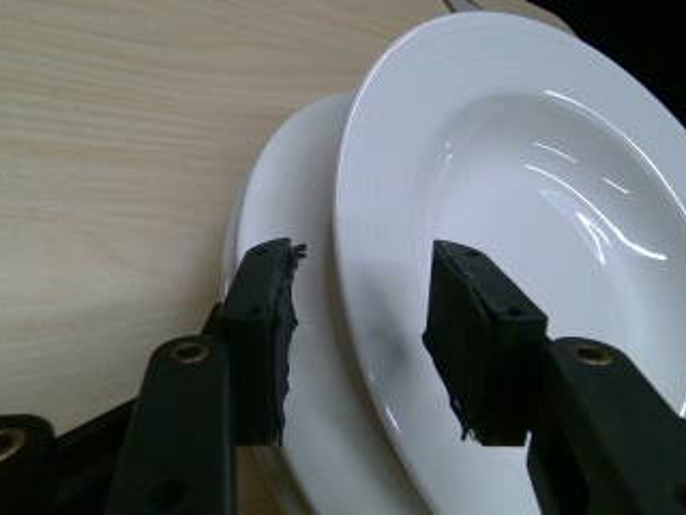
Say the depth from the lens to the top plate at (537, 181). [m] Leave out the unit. 0.198
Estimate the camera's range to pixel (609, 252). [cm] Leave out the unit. 19.9
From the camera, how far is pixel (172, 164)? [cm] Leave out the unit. 17.5
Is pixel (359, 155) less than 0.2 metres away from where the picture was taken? Yes
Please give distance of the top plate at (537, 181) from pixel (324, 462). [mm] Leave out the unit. 149
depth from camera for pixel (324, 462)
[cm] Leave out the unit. 10.3
